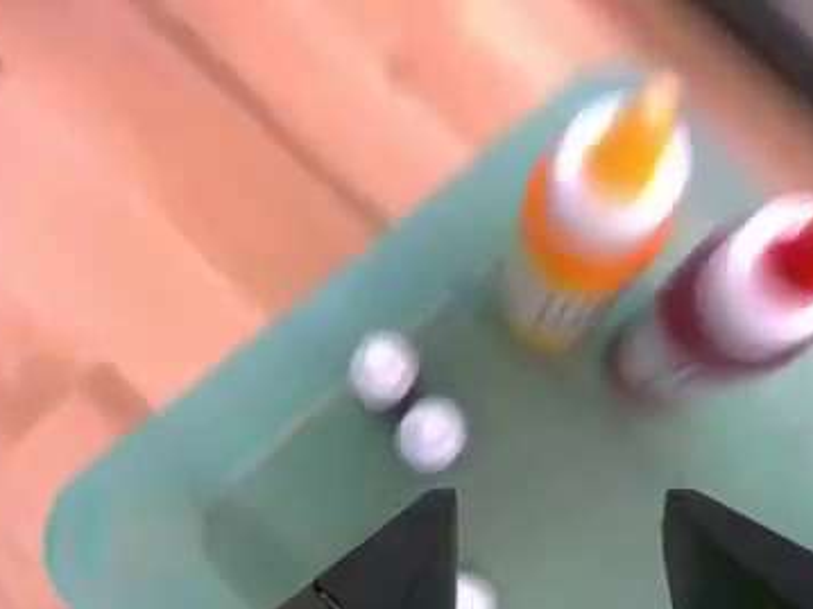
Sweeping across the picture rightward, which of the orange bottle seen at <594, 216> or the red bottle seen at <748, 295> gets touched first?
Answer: the orange bottle
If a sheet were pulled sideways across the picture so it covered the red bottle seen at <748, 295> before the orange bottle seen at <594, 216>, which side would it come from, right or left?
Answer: right
